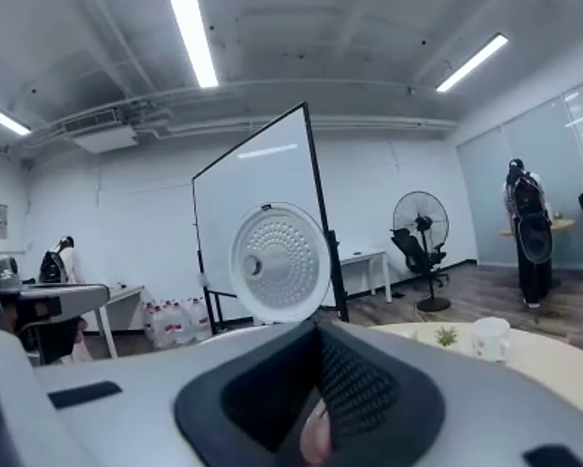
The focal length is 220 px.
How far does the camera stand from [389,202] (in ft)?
11.063

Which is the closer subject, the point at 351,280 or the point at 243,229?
the point at 243,229

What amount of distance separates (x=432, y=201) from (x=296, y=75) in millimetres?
2875

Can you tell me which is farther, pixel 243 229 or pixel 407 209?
pixel 407 209

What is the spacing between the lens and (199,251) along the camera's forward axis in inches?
65.42

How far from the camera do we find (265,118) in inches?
108.51

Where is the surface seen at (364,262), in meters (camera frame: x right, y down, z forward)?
(1.122, 0.470, 3.315)

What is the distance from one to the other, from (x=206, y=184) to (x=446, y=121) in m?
4.142

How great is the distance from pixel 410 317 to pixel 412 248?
1.053 metres

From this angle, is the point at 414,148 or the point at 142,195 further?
the point at 414,148

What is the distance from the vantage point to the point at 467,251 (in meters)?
3.389

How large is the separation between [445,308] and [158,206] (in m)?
4.062

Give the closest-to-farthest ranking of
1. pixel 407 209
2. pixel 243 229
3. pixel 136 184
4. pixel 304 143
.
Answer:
1. pixel 243 229
2. pixel 304 143
3. pixel 407 209
4. pixel 136 184

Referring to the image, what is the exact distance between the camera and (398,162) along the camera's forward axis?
3.433 m

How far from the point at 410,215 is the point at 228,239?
2.100 metres

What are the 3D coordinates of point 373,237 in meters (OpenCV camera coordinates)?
(1.273, 0.081, 3.318)

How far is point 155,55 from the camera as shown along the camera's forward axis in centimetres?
207.6

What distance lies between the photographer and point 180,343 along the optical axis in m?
2.675

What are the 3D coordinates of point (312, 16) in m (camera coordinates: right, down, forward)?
(0.184, -2.654, 2.008)

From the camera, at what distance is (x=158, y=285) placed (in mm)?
3061

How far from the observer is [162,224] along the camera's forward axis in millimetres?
3112

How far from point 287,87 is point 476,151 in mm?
3445

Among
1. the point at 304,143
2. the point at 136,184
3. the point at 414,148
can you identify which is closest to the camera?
the point at 304,143
